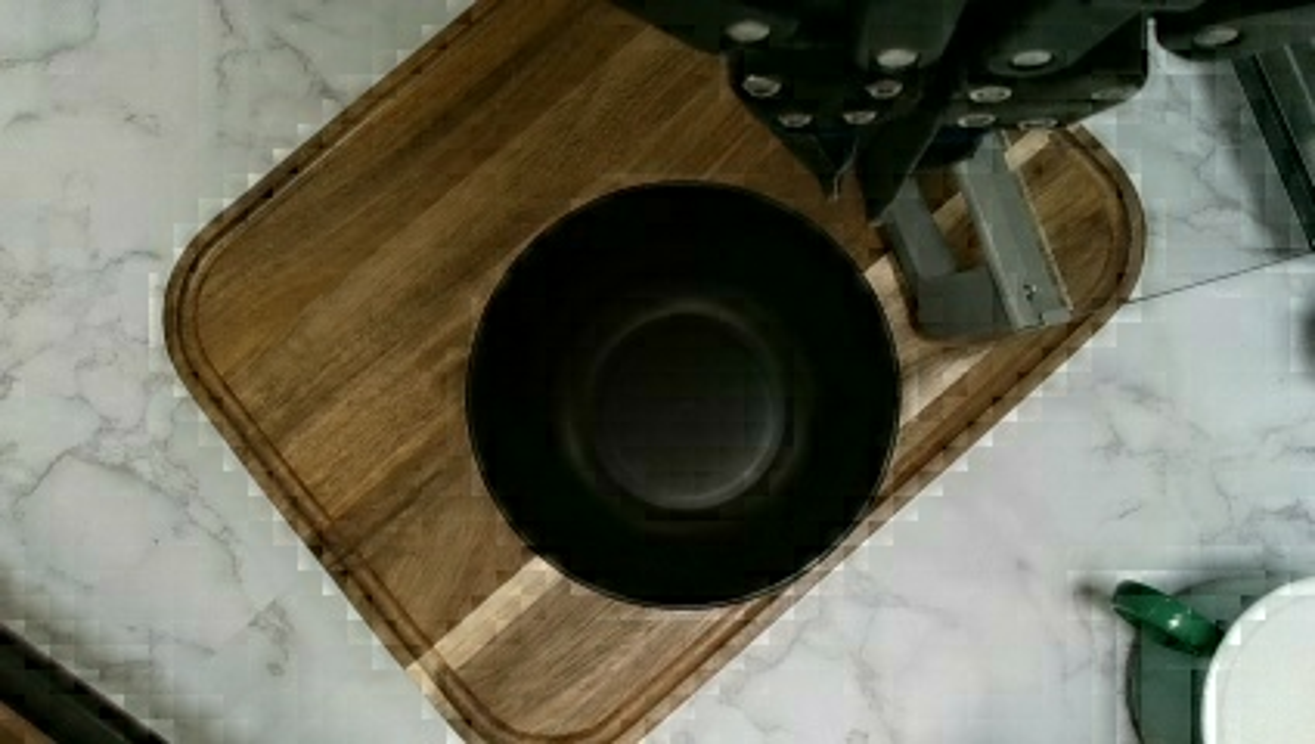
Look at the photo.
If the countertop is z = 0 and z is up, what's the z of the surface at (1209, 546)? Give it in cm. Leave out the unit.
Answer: 0.0
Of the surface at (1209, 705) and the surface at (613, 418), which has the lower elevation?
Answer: surface at (613, 418)
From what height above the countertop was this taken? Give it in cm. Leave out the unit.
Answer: 44.8
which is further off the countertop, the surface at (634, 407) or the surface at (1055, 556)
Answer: surface at (634, 407)
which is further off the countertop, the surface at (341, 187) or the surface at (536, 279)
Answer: surface at (536, 279)
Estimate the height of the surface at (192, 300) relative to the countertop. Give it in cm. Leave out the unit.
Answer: 1.6
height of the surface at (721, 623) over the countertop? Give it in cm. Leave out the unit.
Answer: 1.7
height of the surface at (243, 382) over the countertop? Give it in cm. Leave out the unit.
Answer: 1.6
